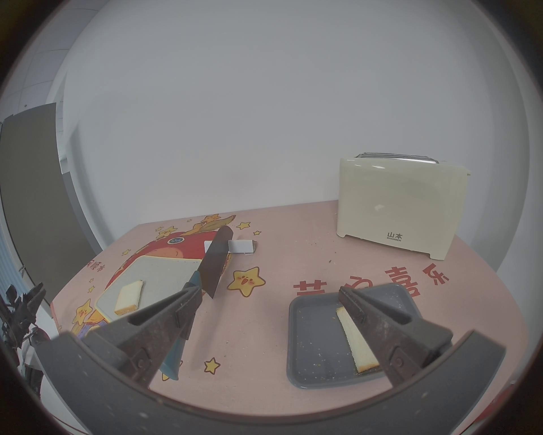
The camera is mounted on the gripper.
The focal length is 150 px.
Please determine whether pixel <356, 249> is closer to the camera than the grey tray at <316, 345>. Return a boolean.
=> False
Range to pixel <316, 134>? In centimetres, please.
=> 38.9 cm or so.
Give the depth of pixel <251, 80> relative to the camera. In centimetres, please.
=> 33.7 cm.
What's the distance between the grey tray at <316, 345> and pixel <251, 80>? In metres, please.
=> roughly 0.590 m
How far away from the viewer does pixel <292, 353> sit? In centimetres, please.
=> 12.2 cm, roughly.
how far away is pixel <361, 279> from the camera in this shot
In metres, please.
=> Roughly 0.191 m.
